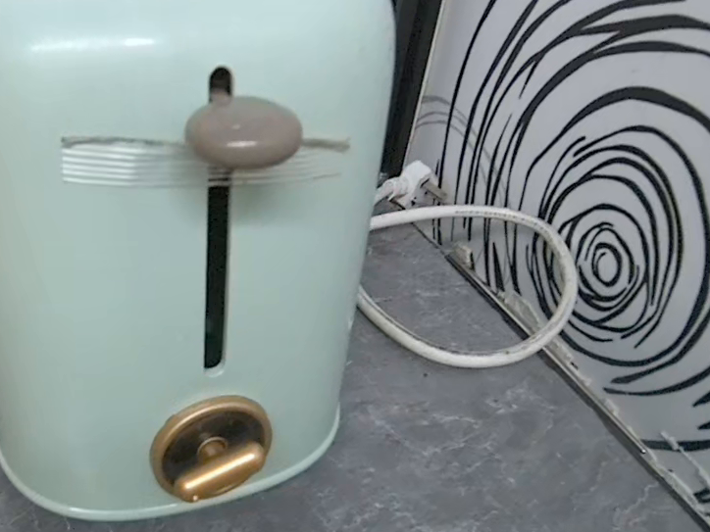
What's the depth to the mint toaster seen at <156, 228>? In this image, the depth of the mint toaster seen at <156, 228> is roughly 6.2 in.
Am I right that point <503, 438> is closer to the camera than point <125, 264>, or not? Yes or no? no
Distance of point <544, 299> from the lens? In this image, the depth of point <544, 299> is roughly 16.7 in.
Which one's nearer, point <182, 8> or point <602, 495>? Comparing point <182, 8> and point <602, 495>, the smaller distance from the camera belongs to point <182, 8>.
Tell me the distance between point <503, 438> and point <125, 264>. The actual distance between point <503, 438> and point <125, 264> is close to 7.7 in.
